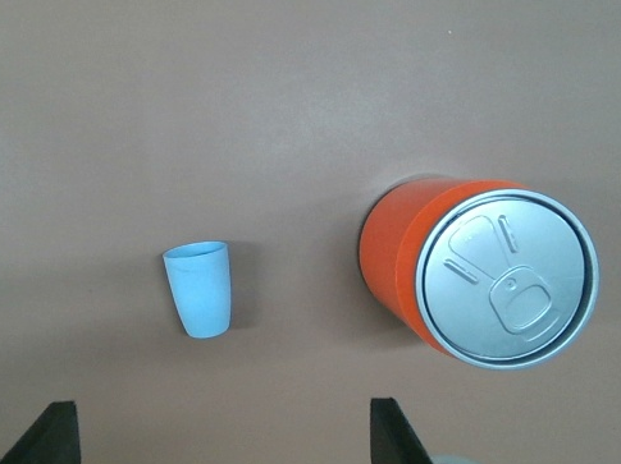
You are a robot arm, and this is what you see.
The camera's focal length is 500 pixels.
Is the claim 'the grey lid is not on the right side of the photo' correct?
[A] yes
[B] no
=> [B] no
If an object at the centre and the cup were listed from right to left, would the cup be listed after or before the centre object?
[A] after
[B] before
=> [A] after
Suppose I rotate this shot 90° clockwise to make it portrait. Will the grey lid sit lower or higher in the frame than the cup?
[A] lower
[B] higher
=> [A] lower
